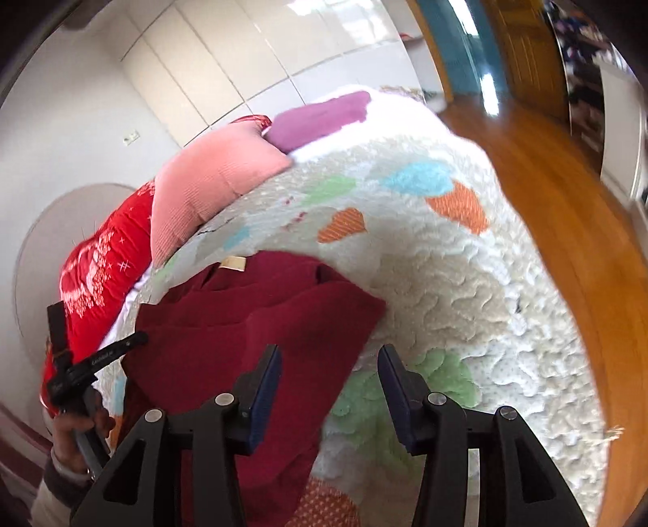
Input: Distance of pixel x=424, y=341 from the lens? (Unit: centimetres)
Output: 16.7
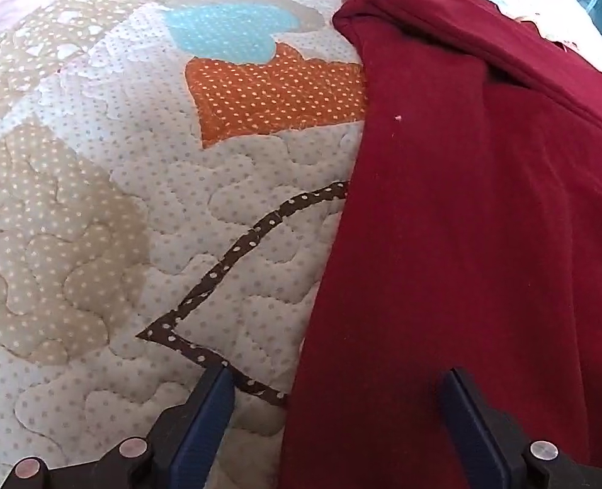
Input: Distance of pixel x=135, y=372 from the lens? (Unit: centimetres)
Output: 11.5
